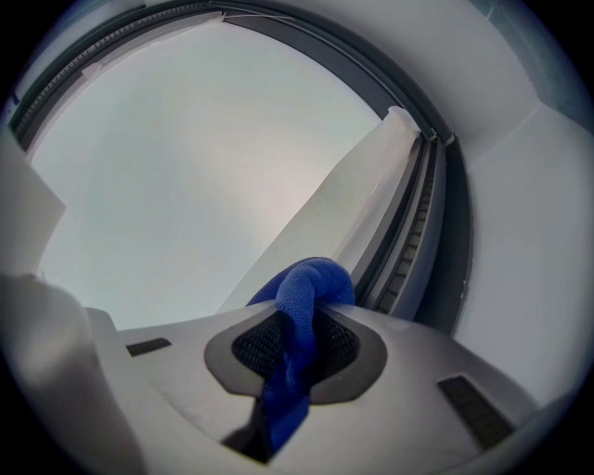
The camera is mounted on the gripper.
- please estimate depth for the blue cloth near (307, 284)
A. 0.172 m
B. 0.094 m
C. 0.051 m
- B
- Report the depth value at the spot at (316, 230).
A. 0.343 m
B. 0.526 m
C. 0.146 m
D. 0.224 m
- C
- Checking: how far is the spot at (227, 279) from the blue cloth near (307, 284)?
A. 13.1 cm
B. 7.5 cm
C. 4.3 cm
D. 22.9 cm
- B
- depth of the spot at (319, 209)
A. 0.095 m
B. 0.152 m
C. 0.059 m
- B
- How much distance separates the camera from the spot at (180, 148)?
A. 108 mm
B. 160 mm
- A
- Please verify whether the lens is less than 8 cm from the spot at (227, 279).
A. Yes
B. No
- B
